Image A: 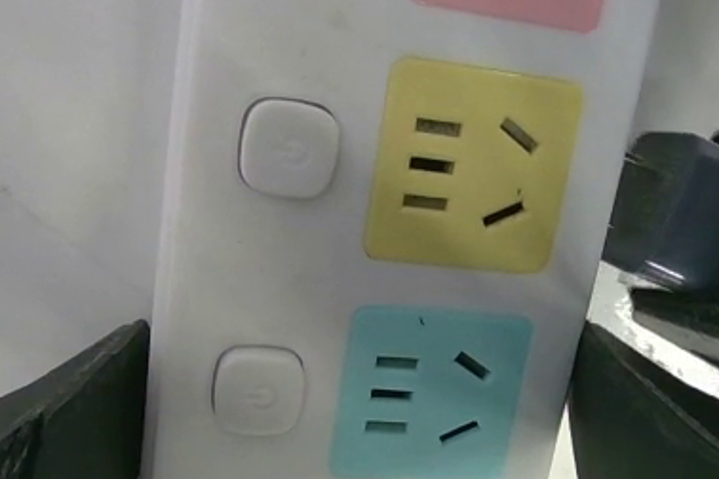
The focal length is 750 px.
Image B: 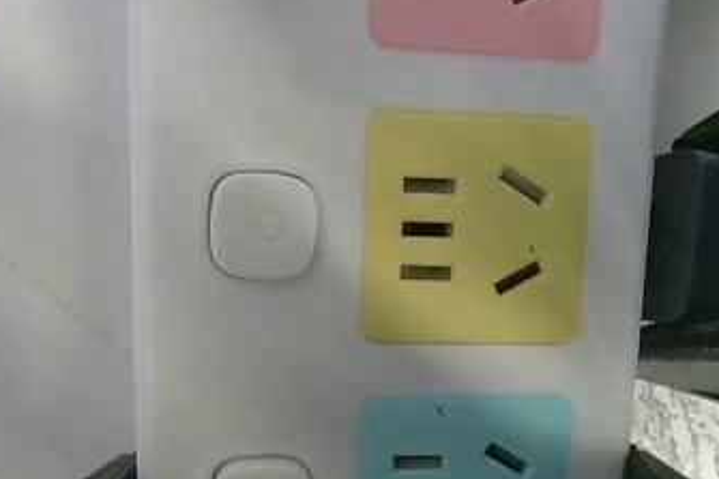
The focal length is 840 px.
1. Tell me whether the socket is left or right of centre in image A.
right
